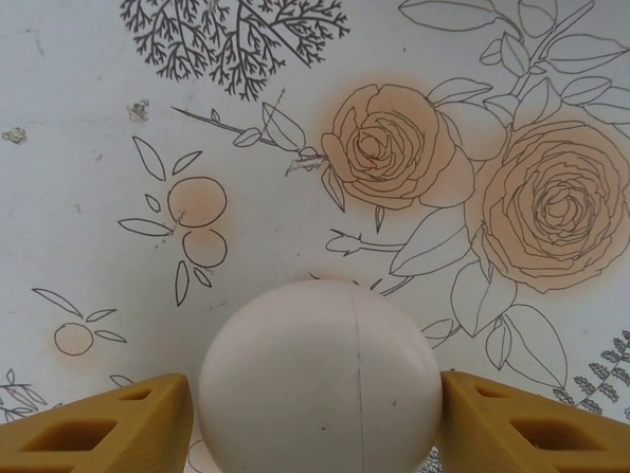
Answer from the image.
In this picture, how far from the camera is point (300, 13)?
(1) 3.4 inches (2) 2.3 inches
(1)
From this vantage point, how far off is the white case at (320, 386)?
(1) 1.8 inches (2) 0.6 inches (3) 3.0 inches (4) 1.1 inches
(3)
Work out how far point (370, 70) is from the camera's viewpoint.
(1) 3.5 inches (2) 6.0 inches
(1)
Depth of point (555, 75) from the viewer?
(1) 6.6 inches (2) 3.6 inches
(2)
